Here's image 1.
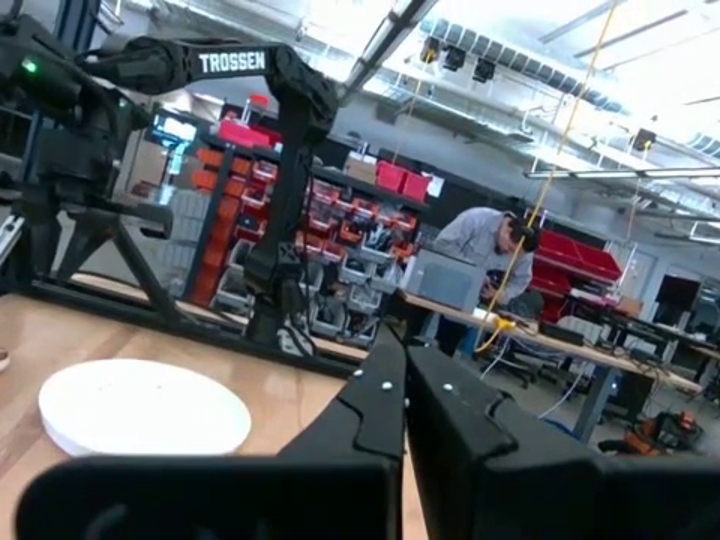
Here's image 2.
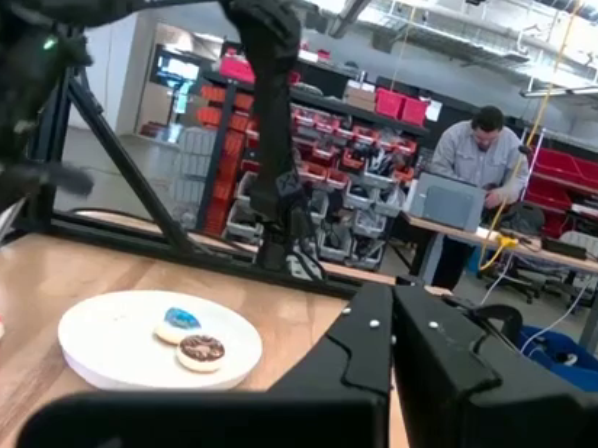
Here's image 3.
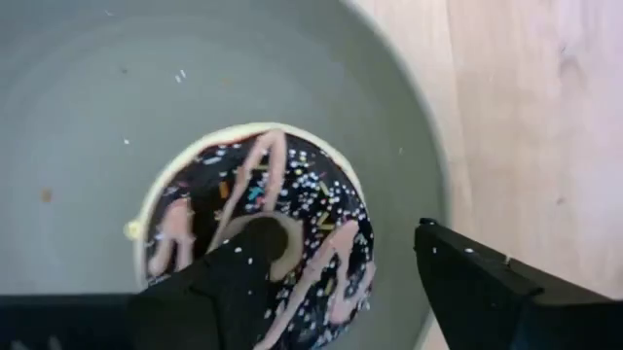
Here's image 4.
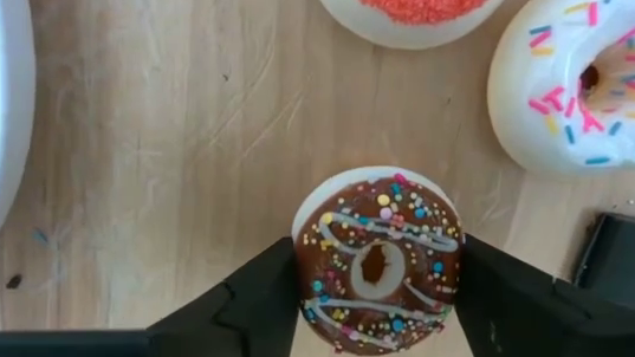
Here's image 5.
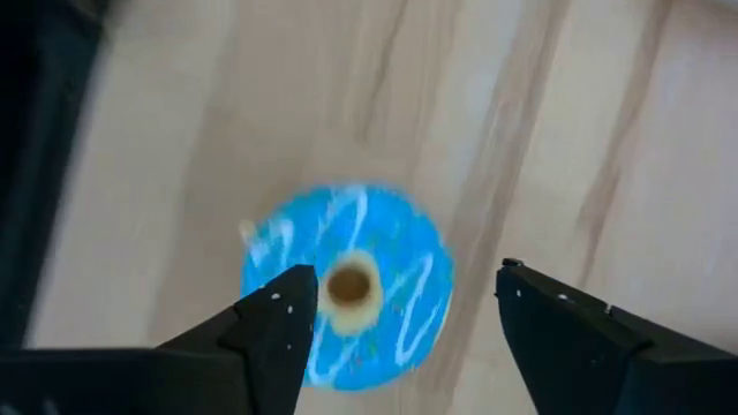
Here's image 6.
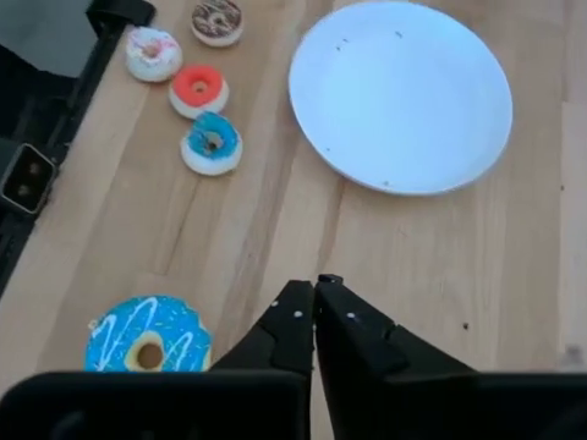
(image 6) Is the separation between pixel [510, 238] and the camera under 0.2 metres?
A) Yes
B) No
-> B)
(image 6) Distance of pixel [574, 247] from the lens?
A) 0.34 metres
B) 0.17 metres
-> A)
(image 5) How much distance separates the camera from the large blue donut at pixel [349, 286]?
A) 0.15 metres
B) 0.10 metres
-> A)
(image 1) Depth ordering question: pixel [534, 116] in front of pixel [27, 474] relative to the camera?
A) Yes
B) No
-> B)
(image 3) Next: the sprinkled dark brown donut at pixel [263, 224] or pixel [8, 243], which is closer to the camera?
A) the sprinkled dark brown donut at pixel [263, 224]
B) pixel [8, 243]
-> A)
